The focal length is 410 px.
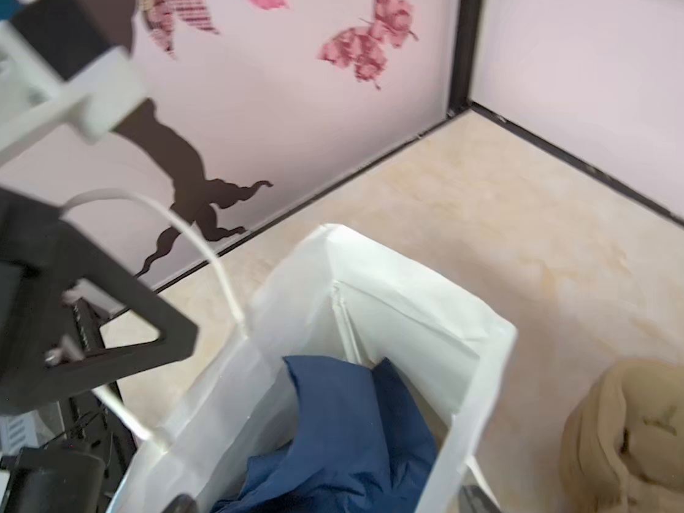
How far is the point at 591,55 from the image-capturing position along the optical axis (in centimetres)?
60.7

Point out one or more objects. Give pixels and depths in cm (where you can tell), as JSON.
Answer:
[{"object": "crumpled navy napkin", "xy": [347, 435], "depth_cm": 24.4}, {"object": "white handle", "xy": [213, 262]}]

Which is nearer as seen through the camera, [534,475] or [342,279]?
[342,279]

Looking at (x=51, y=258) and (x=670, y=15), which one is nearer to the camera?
(x=51, y=258)

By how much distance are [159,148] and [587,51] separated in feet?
1.989

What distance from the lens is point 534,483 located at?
0.387m

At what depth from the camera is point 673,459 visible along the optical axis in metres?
0.315

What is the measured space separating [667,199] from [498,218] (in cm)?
23.7

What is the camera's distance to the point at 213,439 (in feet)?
0.670

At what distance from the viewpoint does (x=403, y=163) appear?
702 mm

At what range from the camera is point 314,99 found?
0.644 meters

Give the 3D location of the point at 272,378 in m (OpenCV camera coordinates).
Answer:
(-0.042, 0.067, 0.238)

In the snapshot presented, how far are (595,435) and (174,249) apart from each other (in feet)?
1.898

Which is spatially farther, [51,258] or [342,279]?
[342,279]

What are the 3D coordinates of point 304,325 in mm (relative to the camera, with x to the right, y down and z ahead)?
(-24, 40, 255)

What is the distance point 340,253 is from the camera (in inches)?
9.89

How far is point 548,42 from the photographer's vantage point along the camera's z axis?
0.648 metres

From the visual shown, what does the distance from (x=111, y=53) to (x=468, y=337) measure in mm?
202
